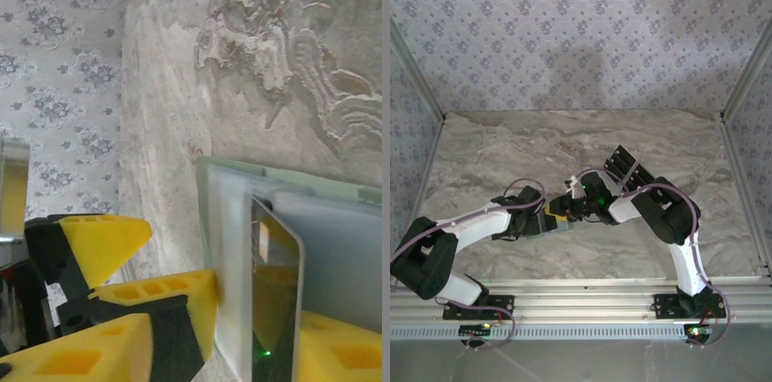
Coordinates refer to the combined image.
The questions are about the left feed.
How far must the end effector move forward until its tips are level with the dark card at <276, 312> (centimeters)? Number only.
0.8
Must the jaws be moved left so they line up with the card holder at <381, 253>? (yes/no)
No
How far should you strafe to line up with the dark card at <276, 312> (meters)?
0.018 to the right
